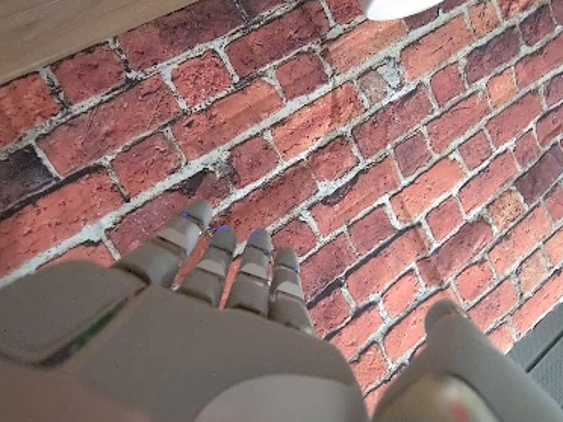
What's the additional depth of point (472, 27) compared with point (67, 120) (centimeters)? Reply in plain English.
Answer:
20.6 centimetres behind.
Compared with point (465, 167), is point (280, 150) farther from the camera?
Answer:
no
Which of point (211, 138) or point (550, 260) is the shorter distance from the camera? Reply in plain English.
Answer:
Point (211, 138) is the nearer one.
